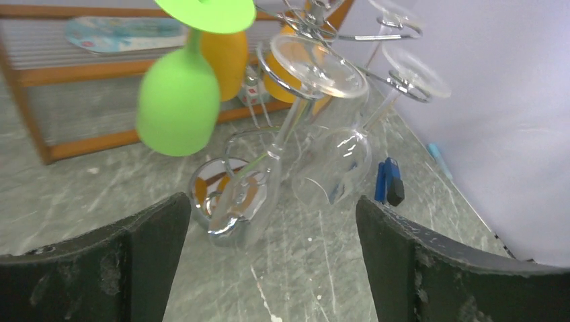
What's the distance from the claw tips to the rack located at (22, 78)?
approx. 33.5 centimeters

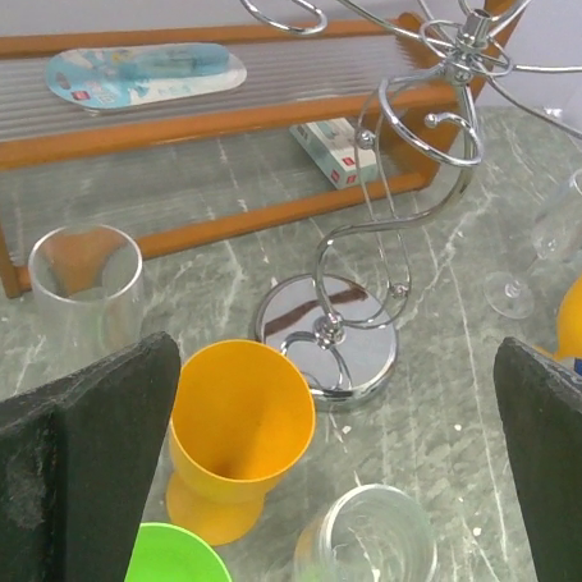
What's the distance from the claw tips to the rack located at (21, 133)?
approx. 35.9 centimeters

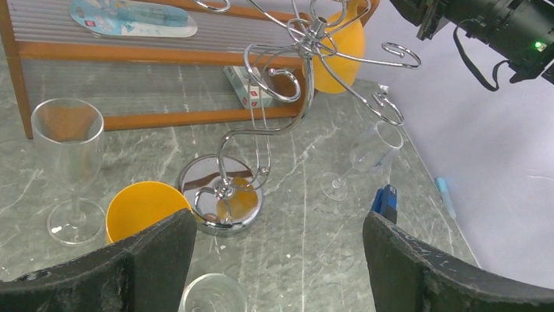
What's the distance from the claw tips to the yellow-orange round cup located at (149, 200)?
approx. 24.9 centimeters

